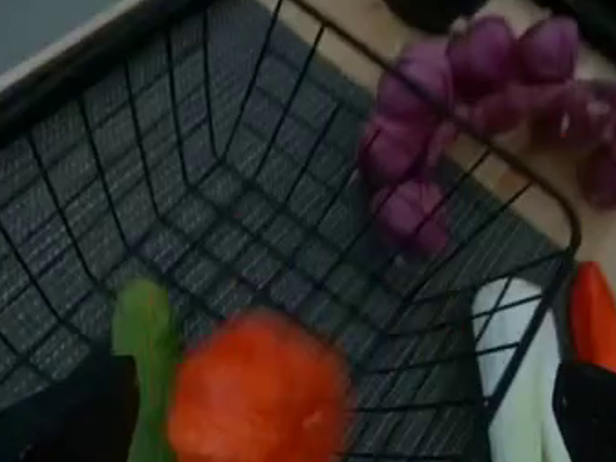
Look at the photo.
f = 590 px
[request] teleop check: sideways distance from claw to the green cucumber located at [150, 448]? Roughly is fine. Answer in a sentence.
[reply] I'd say 8 centimetres to the left.
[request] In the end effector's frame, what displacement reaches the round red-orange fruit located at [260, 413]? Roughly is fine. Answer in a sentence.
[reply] The round red-orange fruit located at [260, 413] is 3 centimetres to the left, 6 centimetres down and 8 centimetres forward.
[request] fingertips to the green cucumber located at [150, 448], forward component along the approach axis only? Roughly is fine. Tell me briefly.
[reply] Around 14 centimetres to go.
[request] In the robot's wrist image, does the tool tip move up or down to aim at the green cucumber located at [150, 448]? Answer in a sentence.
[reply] Move down in the image.
